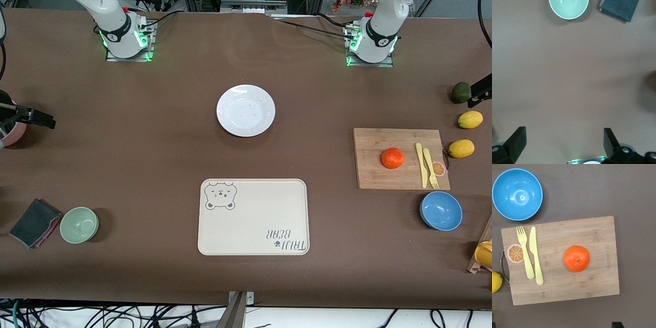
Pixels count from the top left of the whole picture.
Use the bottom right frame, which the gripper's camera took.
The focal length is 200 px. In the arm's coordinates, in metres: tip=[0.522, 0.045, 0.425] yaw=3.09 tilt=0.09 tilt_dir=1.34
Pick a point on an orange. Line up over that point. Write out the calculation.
Orange: pixel (576, 258)
Spot straight below the gripper: (565, 248)
Gap right in the picture ~ 0.030 m
Gap up in the picture ~ -0.017 m
Picture right, in the arm's axes = (cos(yaw), sin(yaw)) = (cos(3.09), sin(3.09)) = (-0.999, 0.052)
Picture up, in the arm's axes = (-sin(yaw), cos(yaw)) = (-0.052, -0.999)
Move = gap right * picture right + gap up * picture up = 0.030 * (-0.999, 0.052) + (-0.017) * (-0.052, -0.999) = (-0.029, 0.019) m
Target = tip + move = (0.522, 0.045) + (-0.029, 0.019) = (0.493, 0.064) m
Distance to move = sqrt((-0.029)**2 + 0.019**2) = 0.035 m
Lined up before the move (within 0.02 m)? 0.035 >= 0.02, so no
